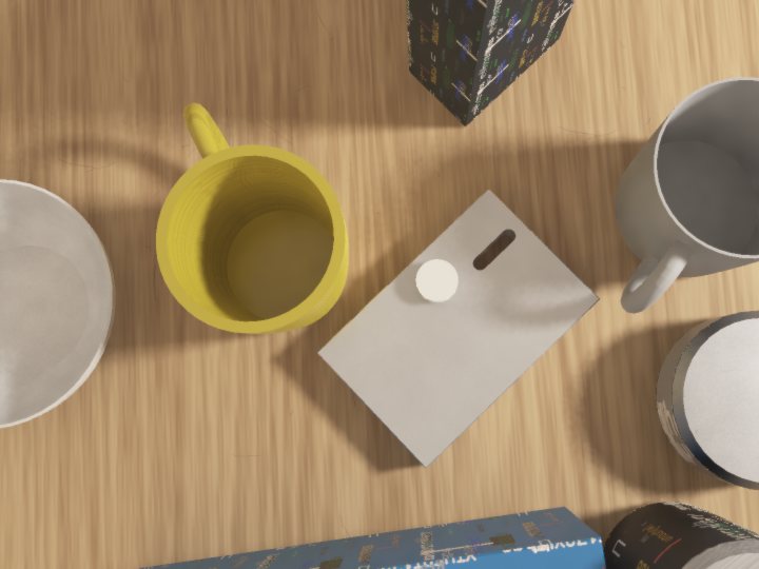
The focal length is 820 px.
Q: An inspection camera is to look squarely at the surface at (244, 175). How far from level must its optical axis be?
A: 4°
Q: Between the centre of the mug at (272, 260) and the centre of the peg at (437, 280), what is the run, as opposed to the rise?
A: 0.083 m
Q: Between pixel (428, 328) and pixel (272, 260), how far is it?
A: 0.092 m
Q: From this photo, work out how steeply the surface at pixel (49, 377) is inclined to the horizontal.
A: 42°
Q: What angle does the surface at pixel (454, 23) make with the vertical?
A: 0°
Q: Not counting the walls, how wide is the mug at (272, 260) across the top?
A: 0.073 m
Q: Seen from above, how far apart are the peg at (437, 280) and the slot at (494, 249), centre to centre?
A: 0.034 m
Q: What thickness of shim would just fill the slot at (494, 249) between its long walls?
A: 0.007 m
